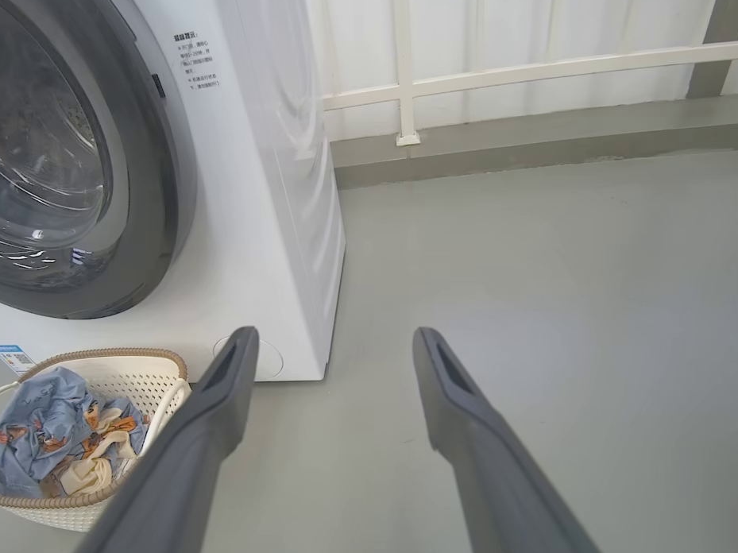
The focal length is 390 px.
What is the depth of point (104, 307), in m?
0.476
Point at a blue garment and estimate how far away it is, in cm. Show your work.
Location: (42, 429)
Opposite edges: (4, 410), (60, 461)
Size in pixels = sqrt((60 - 4)**2 + (461 - 410)**2) = 76 px
Physical size ~ 9.4 cm
Depth = focal length * physical size / size in pixels = 390 * 9.4 / 76 = 48.2 cm
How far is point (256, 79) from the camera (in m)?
0.367
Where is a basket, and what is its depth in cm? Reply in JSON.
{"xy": [137, 373], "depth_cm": 56.5}
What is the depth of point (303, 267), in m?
0.499
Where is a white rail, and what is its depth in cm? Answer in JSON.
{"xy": [420, 90], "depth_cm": 101.7}
